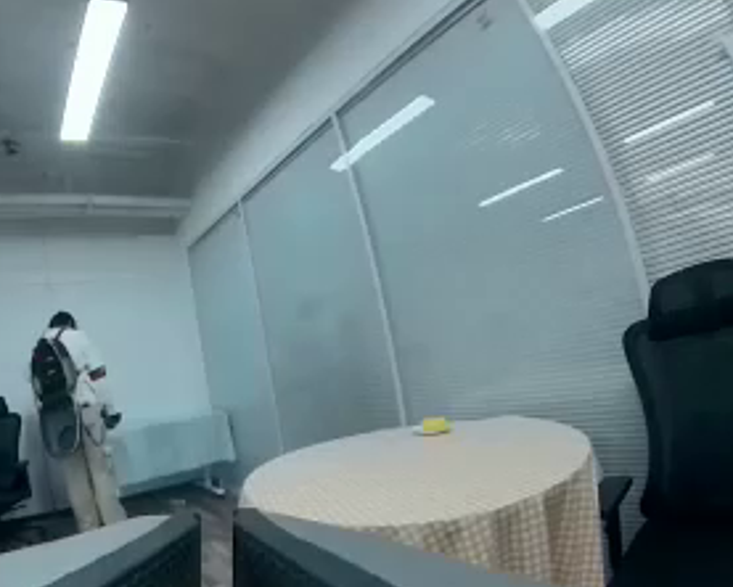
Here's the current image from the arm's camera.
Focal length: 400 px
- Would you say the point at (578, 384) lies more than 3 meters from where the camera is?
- nope
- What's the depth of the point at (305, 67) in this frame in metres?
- 2.31 meters
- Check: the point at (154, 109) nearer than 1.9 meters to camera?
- nope
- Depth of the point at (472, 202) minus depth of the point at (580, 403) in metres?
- 0.27 meters
